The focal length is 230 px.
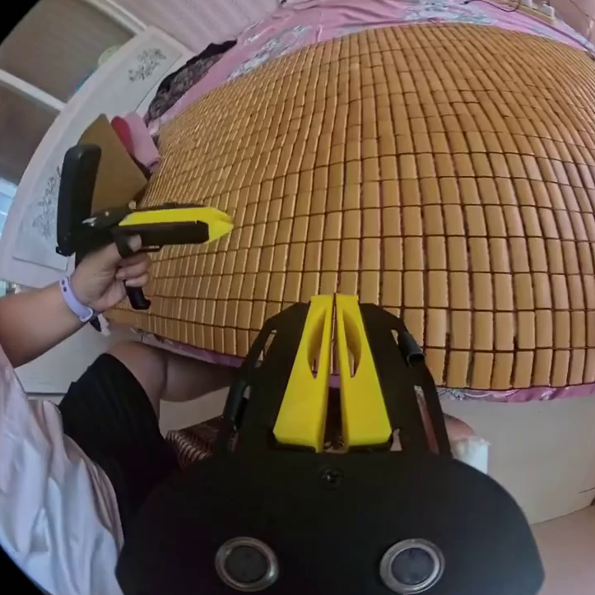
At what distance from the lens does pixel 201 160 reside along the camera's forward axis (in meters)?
0.488

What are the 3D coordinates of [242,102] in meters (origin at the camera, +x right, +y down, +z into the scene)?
(-0.165, -0.507, 0.479)

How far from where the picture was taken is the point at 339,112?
0.315m

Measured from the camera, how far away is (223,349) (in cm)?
33.2

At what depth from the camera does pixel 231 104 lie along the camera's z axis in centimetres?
50.4

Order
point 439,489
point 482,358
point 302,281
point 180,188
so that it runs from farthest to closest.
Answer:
point 180,188
point 302,281
point 482,358
point 439,489

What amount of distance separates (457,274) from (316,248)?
0.167 meters

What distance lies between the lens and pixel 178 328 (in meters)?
0.398

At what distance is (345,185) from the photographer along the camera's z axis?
10.93 inches

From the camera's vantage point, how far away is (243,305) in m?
0.326

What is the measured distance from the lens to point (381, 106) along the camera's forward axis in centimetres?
27.6

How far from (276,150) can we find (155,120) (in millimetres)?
1068

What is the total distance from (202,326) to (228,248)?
0.131 metres

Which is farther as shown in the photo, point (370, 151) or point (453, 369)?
point (370, 151)

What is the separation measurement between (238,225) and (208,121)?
1.493 ft

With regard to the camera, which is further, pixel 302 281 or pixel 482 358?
pixel 302 281

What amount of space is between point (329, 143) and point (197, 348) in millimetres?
392

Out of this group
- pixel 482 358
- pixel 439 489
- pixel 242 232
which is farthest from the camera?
pixel 242 232

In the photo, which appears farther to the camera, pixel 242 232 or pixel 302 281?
pixel 242 232

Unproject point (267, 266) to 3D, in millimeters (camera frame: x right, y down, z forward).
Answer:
(-41, -42, 315)

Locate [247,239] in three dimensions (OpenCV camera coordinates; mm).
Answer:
(-78, -88, 345)

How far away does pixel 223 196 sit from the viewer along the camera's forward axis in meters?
0.402

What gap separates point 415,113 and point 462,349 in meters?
0.331
